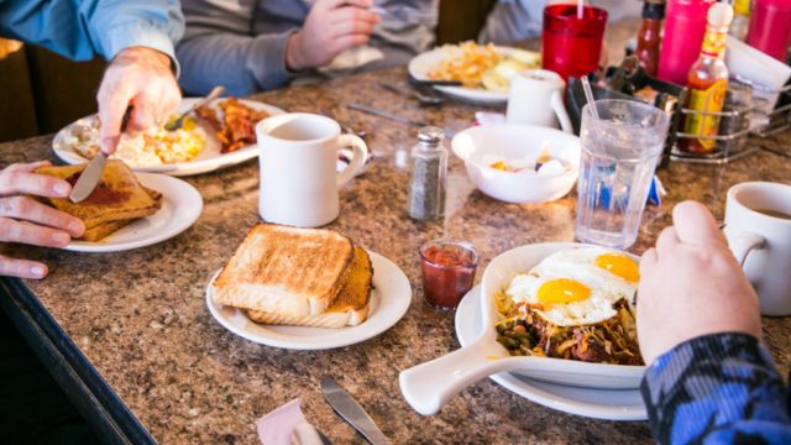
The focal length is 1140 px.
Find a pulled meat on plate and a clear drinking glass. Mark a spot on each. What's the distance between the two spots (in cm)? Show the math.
Pulled meat on plate: pixel (571, 338), depth ~ 86.0 cm
Clear drinking glass: pixel (617, 169), depth ~ 108.8 cm
Gap in the image plane ~ 15.8 cm
Depth gap = 108.8 - 86.0 = 22.8 cm
Straight-line distance = sqrt(gap in the image plane**2 + depth gap**2) = sqrt(15.8**2 + 22.8**2) = 27.7 cm
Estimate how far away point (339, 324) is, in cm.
90.7
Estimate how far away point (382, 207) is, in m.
1.16
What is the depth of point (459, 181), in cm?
122.9
